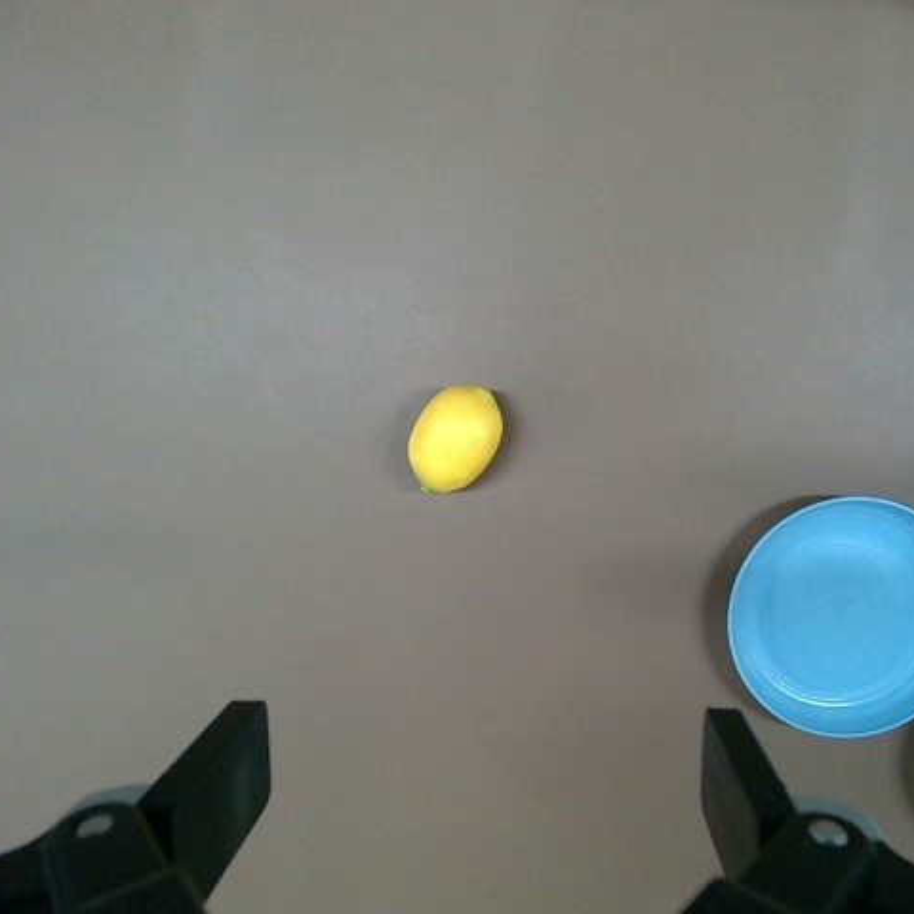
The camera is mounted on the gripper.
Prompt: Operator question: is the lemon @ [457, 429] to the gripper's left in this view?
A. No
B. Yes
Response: B

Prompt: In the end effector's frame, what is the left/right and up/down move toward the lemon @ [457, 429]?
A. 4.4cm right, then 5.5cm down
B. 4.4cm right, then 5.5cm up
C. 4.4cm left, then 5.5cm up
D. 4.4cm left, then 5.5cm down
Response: C

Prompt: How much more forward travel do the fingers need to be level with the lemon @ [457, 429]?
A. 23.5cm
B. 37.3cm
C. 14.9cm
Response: B

